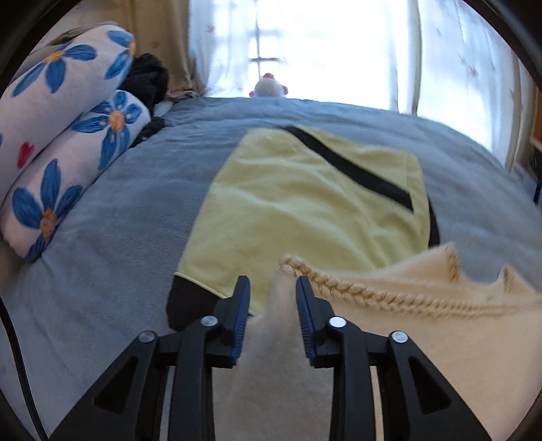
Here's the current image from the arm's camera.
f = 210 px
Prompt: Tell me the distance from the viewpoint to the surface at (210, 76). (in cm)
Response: about 81.7 cm

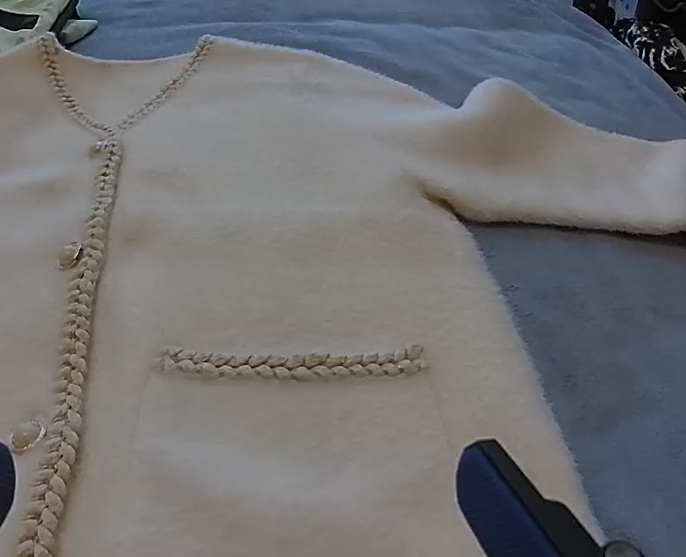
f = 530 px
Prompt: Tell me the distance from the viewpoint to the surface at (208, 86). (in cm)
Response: about 48.2 cm

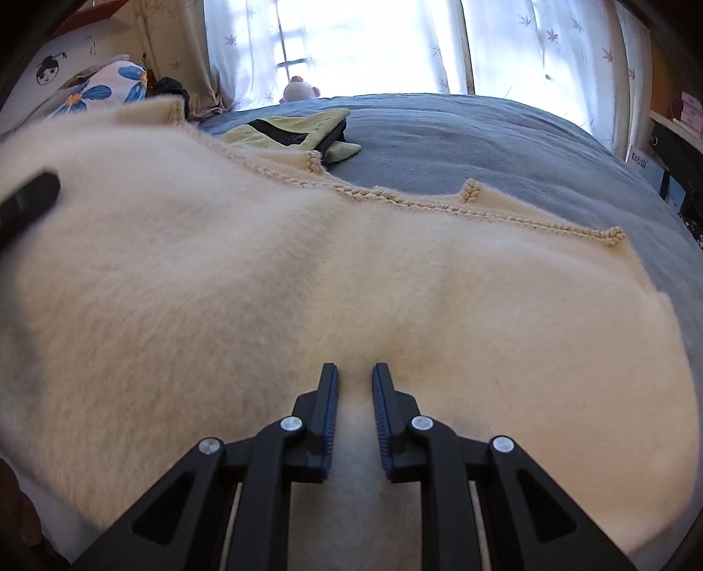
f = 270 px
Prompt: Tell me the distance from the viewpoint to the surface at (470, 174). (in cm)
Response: about 30.1 cm

